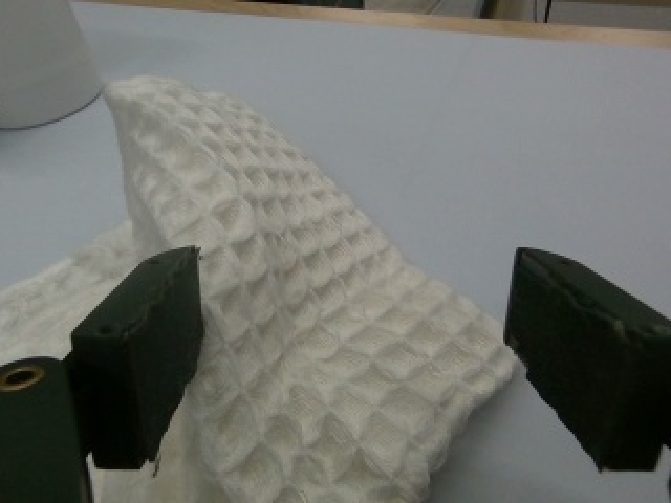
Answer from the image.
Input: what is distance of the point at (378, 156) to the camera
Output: 23.4 centimetres
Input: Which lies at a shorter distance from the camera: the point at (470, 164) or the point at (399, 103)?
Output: the point at (470, 164)
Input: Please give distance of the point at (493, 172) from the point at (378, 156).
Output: 5.6 centimetres
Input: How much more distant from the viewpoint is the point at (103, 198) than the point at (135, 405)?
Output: 15.8 centimetres
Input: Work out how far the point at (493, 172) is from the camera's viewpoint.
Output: 21.8 centimetres
